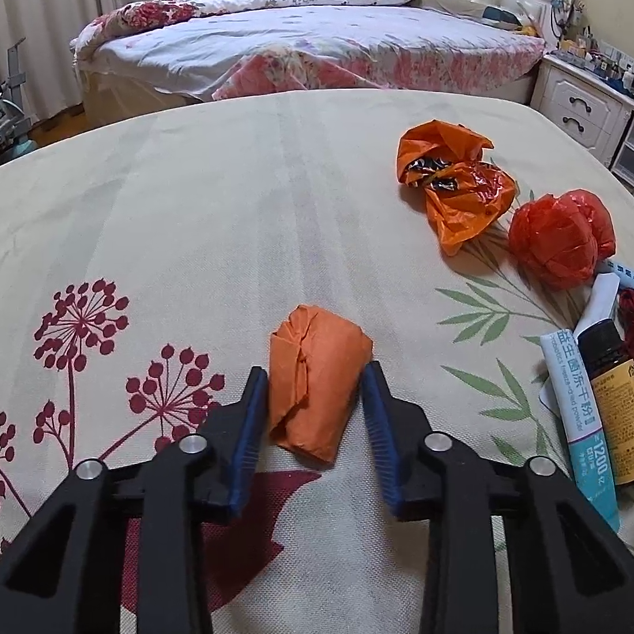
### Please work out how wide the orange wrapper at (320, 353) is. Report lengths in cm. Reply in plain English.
It measures about 3.1 cm.

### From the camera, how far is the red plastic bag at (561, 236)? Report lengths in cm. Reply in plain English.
13.4 cm.

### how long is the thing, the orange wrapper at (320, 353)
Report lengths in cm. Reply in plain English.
5.1 cm end to end.

